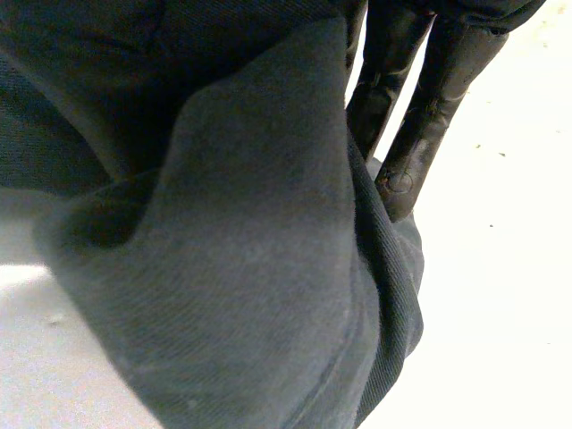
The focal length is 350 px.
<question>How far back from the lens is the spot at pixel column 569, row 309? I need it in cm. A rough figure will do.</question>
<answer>About 53 centimeters.</answer>
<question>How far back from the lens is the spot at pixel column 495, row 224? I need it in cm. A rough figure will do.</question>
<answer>About 58 centimeters.</answer>
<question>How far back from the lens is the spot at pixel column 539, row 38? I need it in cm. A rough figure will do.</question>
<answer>About 55 centimeters.</answer>
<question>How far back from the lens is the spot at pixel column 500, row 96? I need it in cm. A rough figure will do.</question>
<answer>About 57 centimeters.</answer>
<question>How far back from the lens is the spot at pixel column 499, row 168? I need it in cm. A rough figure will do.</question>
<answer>About 58 centimeters.</answer>
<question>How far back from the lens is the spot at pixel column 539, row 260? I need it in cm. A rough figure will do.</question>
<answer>About 55 centimeters.</answer>
